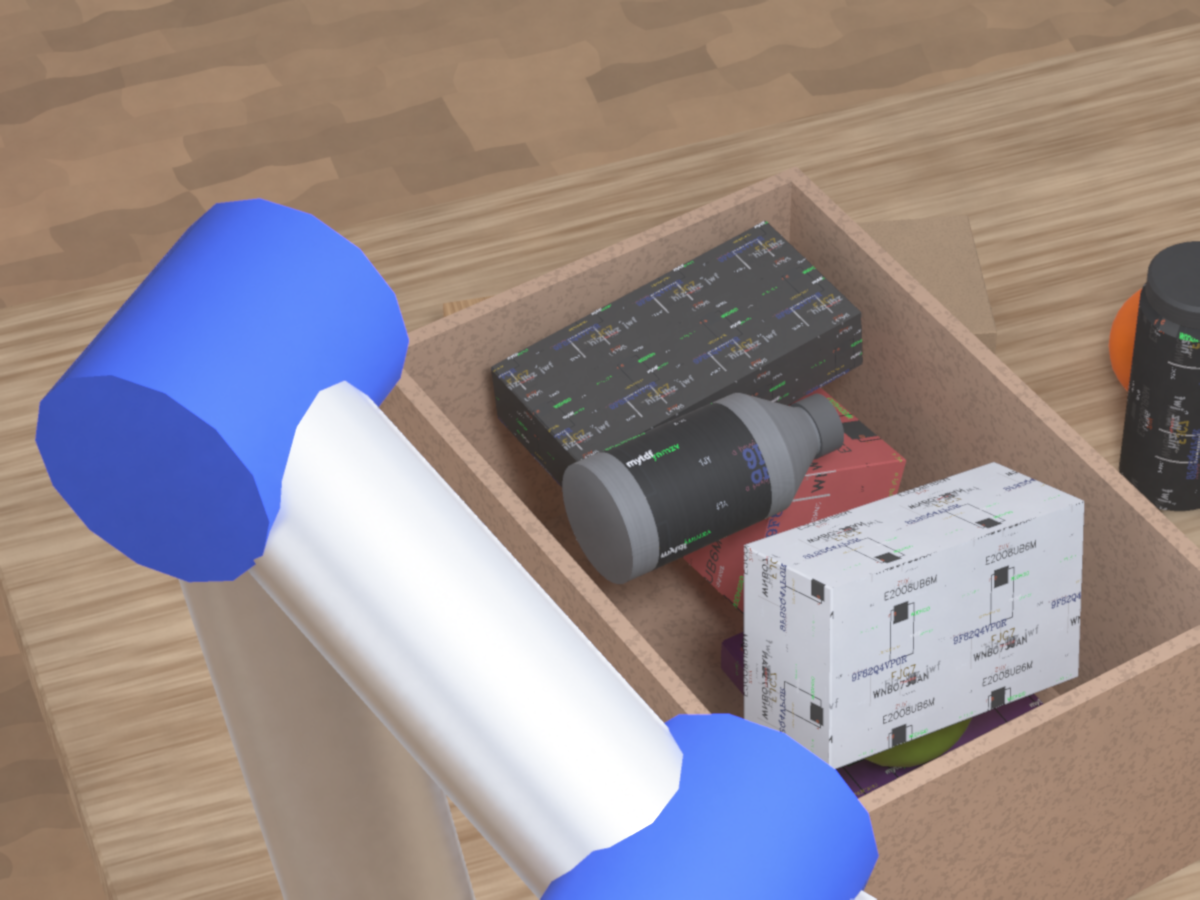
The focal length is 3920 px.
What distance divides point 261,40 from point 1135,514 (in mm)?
1990

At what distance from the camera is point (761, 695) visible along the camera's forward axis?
71.55 inches

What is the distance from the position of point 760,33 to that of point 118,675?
182.5 cm

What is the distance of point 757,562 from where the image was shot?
1.794m

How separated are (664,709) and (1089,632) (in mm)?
267

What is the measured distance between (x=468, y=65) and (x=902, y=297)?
5.770 feet

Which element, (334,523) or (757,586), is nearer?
(334,523)

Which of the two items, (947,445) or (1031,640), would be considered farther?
(947,445)

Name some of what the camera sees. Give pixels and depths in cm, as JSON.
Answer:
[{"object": "box", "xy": [913, 612], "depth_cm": 179.2}]

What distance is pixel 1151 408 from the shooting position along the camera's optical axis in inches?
80.91

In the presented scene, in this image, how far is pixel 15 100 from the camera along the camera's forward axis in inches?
144.18

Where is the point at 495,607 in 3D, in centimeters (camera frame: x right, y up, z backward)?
(-3.5, -5.3, -132.6)

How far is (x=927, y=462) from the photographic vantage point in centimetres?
203.0

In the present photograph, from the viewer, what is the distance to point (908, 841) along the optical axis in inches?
69.49

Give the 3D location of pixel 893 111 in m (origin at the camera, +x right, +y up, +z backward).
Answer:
(0.176, 0.203, -2.347)

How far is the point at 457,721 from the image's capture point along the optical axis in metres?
1.318

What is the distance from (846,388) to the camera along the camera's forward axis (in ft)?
6.813

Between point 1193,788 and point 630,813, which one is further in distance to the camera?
point 1193,788
